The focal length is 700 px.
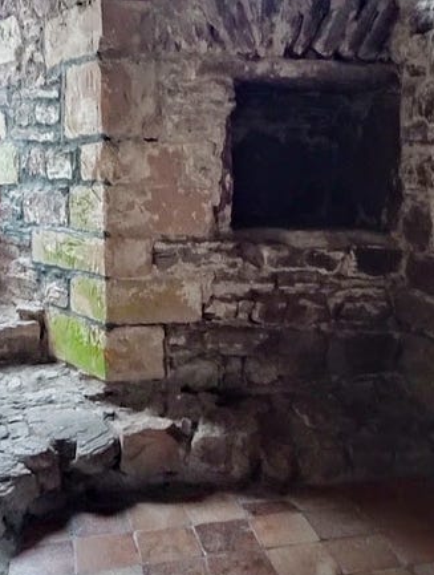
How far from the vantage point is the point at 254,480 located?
308cm

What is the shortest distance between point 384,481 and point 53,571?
1.49 metres

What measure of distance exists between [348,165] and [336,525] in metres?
1.84

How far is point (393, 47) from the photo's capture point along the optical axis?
10.8 ft

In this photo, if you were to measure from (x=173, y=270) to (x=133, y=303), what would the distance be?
238mm

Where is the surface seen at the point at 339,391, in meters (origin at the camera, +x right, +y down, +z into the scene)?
(0.61, 0.51, 3.49)

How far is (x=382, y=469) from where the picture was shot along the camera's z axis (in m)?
3.22

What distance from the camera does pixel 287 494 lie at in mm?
3020

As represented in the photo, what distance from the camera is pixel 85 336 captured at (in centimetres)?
336

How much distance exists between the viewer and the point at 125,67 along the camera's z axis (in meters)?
3.01

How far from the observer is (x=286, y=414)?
332 centimetres

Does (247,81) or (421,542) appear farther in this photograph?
(247,81)

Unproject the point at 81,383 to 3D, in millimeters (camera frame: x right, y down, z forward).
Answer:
(-644, 452, 3348)

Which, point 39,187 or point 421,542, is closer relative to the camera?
point 421,542

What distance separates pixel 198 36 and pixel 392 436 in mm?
2059

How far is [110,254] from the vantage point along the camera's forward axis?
315 cm

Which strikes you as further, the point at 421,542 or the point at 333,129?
the point at 333,129

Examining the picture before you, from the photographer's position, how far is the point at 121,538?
2674mm

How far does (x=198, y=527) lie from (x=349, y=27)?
2.30 meters

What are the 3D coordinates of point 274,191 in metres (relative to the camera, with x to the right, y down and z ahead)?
(0.31, -0.53, 3.81)

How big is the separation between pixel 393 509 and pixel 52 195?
215 cm
